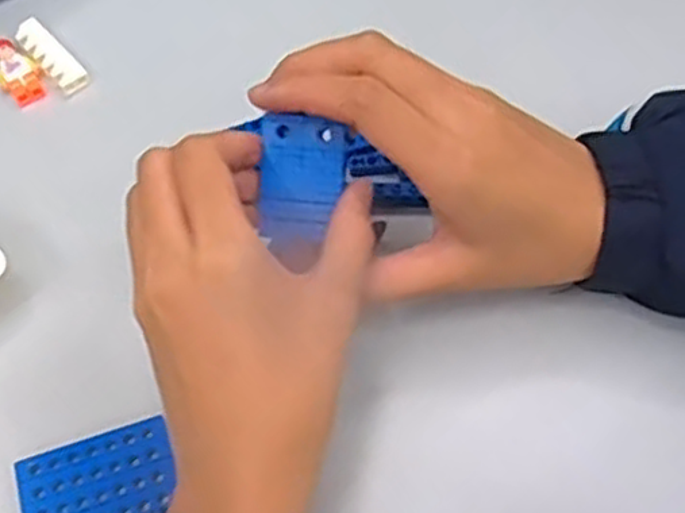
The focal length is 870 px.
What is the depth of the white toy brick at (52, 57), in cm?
47.6
